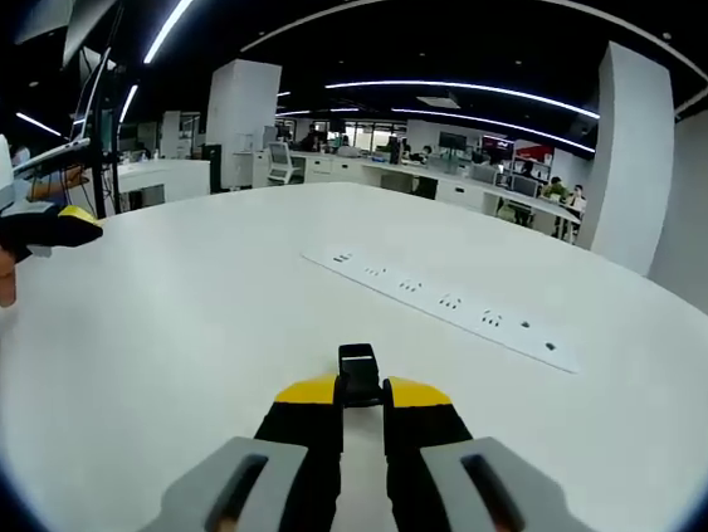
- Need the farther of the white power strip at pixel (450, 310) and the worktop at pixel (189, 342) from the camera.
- My answer is the white power strip.
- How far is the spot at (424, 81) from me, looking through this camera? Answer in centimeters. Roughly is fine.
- Somewhere near 361 centimeters.
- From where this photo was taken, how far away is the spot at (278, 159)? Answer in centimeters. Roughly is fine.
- Its depth is about 308 centimeters.
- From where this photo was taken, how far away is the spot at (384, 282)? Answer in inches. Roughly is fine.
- The depth is 10 inches.
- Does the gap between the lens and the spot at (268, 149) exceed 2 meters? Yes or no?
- yes
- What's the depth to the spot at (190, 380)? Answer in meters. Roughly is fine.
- 0.12 meters.
